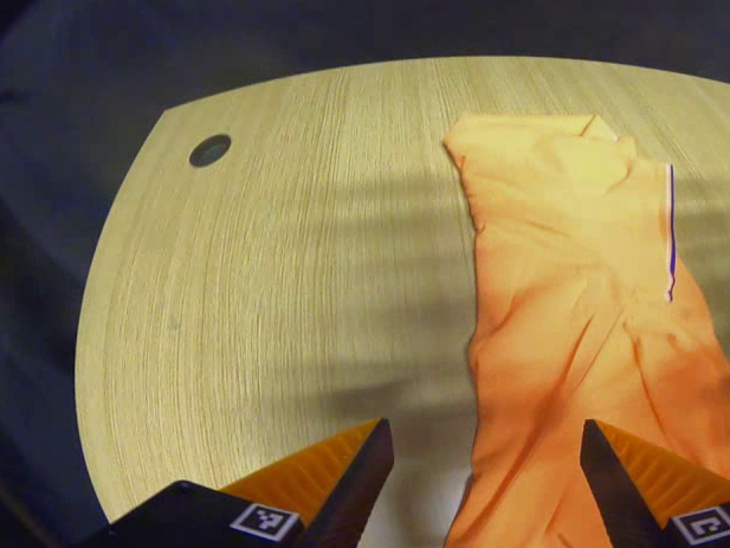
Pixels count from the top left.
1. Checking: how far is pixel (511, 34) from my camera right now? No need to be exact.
roughly 38 centimeters
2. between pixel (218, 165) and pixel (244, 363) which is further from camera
pixel (218, 165)
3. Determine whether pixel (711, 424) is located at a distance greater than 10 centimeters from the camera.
yes
